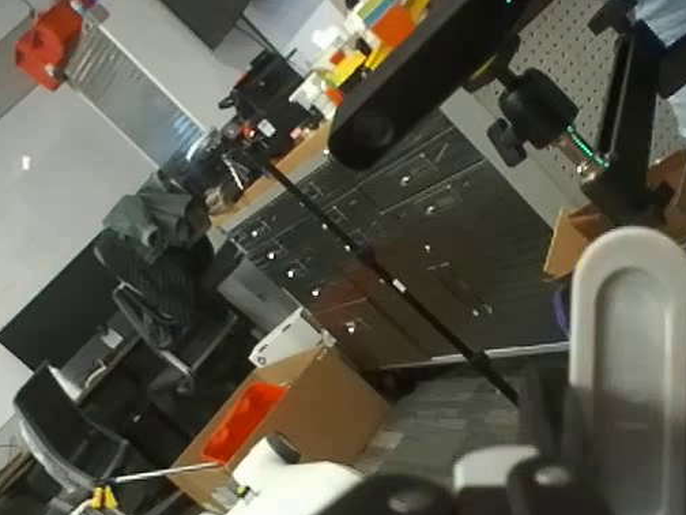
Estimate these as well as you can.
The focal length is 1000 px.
**Question:** Would you say pixel (325, 350) lies more than 20 ft from where the camera is?
A. No B. Yes
**Answer:** A.

**Question:** From the camera, how far is pixel (463, 222)?
A. 16.1 ft B. 34.4 ft C. 7.5 ft D. 3.5 ft
**Answer:** C.

**Question:** Tell me the distance from the camera to the handle at (633, 382).
A. 0.1 ft B. 1.1 ft C. 0.2 ft D. 0.5 ft
**Answer:** D.

**Question:** If you measured from the camera, would pixel (149, 463) or pixel (249, 139) be closer?
A. pixel (149, 463) B. pixel (249, 139)
**Answer:** B.

**Question:** How far does the handle at (633, 382) sit from pixel (325, 350)?
A. 50.6 ft B. 11.5 ft C. 106.1 ft D. 24.2 ft
**Answer:** B.

**Question:** What distance is pixel (351, 289) from the camera at?
A. 4.9 ft B. 10.6 ft C. 22.6 ft
**Answer:** B.

**Question:** Estimate how far from the lens pixel (403, 266) is.
A. 43.3 ft B. 25.7 ft C. 15.2 ft D. 9.0 ft
**Answer:** D.

**Question:** what's the real distance pixel (149, 463) to pixel (403, 266)
A. 15.0 ft B. 8.3 ft C. 4.6 ft
**Answer:** B.

